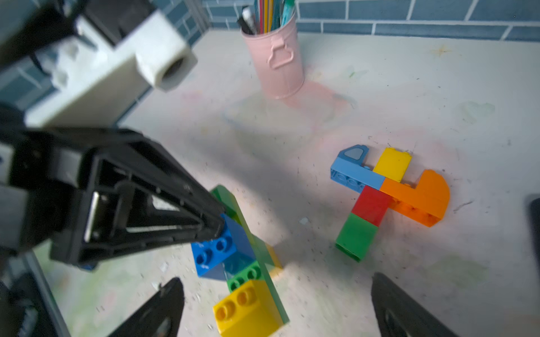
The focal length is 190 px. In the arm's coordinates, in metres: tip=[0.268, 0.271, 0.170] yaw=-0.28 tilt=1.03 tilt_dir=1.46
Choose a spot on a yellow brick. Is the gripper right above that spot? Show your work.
Yellow brick: at (246, 314)
Going straight down, the gripper lands at: (309, 292)
Gap right in the image ≈ -0.024 m
Gap up in the image ≈ -0.013 m
Image right, in the arm's axes = (cos(yaw), sin(yaw)) = (cos(-0.28), sin(-0.28)) = (0.961, -0.276)
Image up, in the arm's axes = (-sin(yaw), cos(yaw)) = (0.276, 0.961)
Move = gap right × image right + gap up × image up = -0.024 × (0.961, -0.276) + (-0.013) × (0.276, 0.961) = (-0.027, -0.006) m
New position = tip + move = (0.268, 0.271) + (-0.027, -0.006) = (0.241, 0.265) m
Distance to move = √((-0.027)² + (-0.006)²) = 0.028 m
Lined up (within 0.02 m)? 0.028 ≥ 0.02, so no
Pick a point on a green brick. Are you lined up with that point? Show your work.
Green brick: at (357, 234)
Going straight down, the gripper lands at: (309, 292)
Gap right in the image ≈ 0.061 m
Gap up in the image ≈ 0.052 m
Image right, in the arm's axes = (cos(yaw), sin(yaw)) = (cos(-0.28), sin(-0.28)) = (0.961, -0.276)
Image up, in the arm's axes = (-sin(yaw), cos(yaw)) = (0.276, 0.961)
Move = gap right × image right + gap up × image up = 0.061 × (0.961, -0.276) + 0.052 × (0.276, 0.961) = (0.073, 0.033) m
New position = tip + move = (0.268, 0.271) + (0.073, 0.033) = (0.341, 0.304) m
Distance to move = √(0.073² + 0.033²) = 0.080 m
Lined up (within 0.02 m)? 0.080 ≥ 0.02, so no
